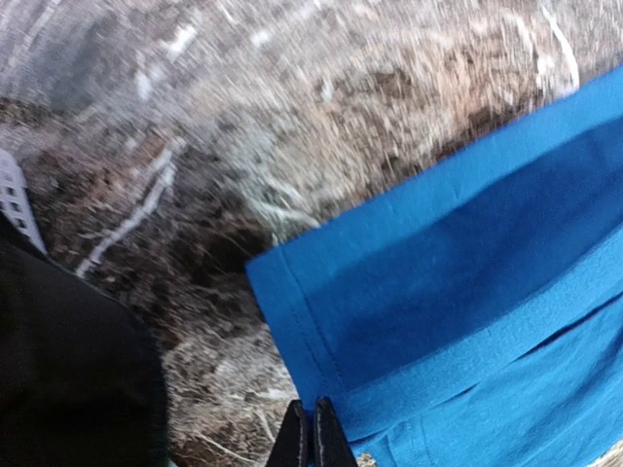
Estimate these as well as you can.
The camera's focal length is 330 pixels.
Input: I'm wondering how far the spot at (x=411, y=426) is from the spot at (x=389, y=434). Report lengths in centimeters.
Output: 1.1 cm
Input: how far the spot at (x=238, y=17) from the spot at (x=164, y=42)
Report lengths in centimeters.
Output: 4.0 cm
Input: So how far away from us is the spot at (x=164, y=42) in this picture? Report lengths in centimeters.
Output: 13.9 cm
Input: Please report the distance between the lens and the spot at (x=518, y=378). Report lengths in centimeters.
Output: 12.7 cm
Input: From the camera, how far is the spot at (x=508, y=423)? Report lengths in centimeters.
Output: 12.9 cm
